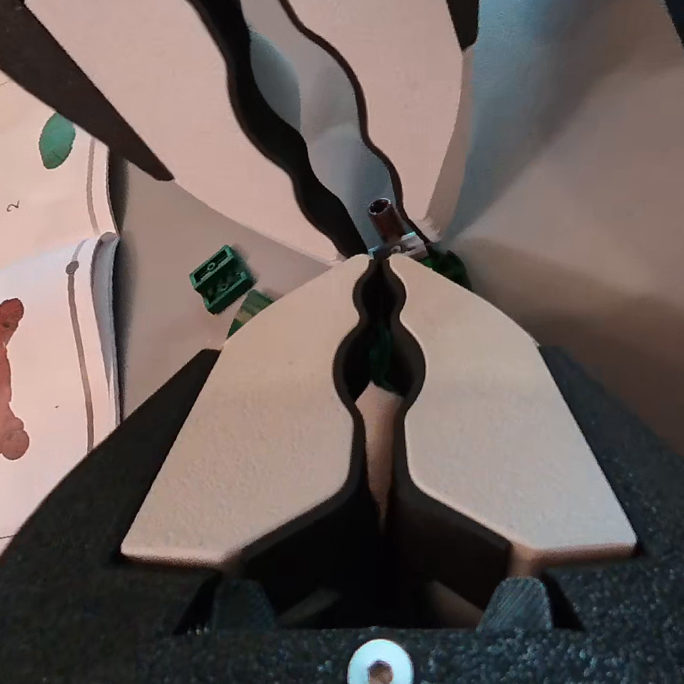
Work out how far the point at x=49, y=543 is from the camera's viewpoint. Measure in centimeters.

About 7.1 centimeters.

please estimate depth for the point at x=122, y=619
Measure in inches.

About 2.5 inches.

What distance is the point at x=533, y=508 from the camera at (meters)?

About 0.069 meters.

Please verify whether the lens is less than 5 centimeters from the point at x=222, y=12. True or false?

False.

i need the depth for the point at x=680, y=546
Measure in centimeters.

About 6.3 centimeters.

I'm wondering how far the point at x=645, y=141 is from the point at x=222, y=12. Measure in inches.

About 4.3 inches.

